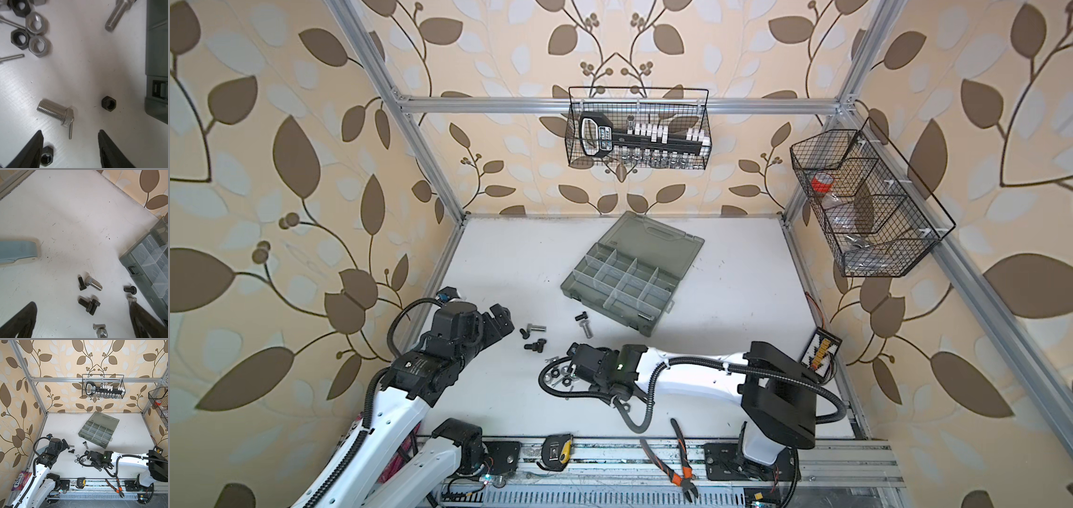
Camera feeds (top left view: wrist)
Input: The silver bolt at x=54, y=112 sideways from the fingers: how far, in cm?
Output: left: 2 centimetres
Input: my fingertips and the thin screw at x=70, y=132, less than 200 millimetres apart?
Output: yes
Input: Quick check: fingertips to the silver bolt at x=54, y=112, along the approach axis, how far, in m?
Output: around 0.04 metres
